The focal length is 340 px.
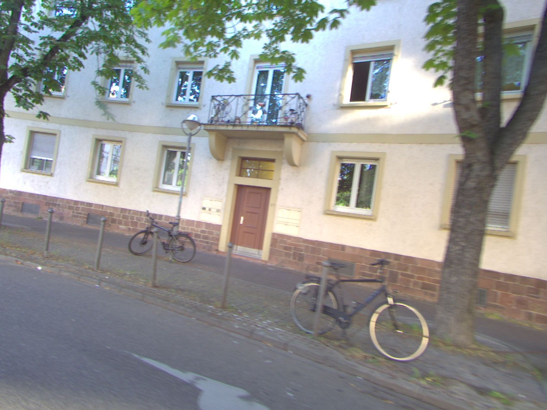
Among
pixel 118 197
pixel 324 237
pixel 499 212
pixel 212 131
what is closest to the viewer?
pixel 499 212

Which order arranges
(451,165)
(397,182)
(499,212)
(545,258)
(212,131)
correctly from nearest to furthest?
(545,258), (499,212), (451,165), (397,182), (212,131)

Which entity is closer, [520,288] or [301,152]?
[520,288]

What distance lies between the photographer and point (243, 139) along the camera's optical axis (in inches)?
439

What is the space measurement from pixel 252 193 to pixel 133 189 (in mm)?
4676

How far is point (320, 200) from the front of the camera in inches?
392

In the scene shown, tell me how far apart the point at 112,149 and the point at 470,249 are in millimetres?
12331

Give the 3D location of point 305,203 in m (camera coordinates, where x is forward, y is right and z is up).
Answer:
(10.16, 0.94, 0.03)

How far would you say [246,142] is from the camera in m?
11.1

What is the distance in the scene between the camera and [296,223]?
10193 millimetres

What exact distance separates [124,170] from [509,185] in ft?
39.1

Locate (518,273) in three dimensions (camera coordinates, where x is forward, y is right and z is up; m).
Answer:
(7.59, 5.32, -1.45)

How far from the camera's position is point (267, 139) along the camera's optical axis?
10713 mm

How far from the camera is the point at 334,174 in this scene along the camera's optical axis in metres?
9.86

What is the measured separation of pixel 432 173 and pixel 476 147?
3.95 m

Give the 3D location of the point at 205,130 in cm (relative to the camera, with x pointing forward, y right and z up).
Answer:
(1064, -215, 228)

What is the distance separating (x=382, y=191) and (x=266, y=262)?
3.93 meters

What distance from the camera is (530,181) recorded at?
770 cm

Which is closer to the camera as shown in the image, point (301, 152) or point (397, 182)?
point (397, 182)

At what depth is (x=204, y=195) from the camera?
37.7 feet

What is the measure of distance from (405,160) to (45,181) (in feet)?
43.3

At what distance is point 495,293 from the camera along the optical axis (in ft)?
25.2

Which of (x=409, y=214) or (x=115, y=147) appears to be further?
(x=115, y=147)
